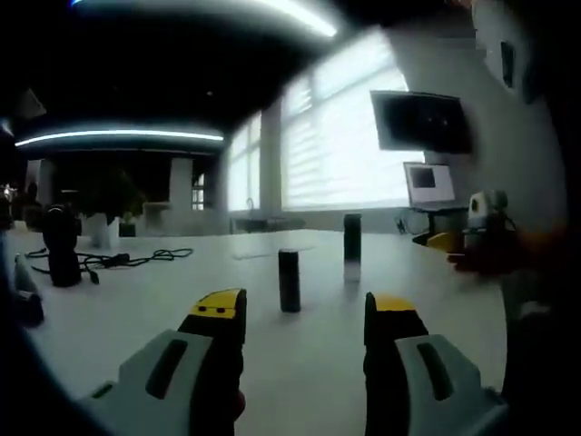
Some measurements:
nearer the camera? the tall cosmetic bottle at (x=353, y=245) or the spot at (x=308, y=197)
tall cosmetic bottle at (x=353, y=245)
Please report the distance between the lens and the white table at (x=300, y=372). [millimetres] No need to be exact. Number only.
117
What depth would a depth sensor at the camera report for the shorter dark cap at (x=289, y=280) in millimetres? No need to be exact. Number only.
223
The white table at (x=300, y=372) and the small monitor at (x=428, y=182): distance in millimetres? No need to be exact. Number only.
1103
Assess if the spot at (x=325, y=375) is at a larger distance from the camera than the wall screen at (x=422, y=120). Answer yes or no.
No
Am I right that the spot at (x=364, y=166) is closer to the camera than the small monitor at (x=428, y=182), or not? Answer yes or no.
No
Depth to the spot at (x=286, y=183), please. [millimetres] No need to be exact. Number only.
2347
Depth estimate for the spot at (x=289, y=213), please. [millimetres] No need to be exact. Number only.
2322
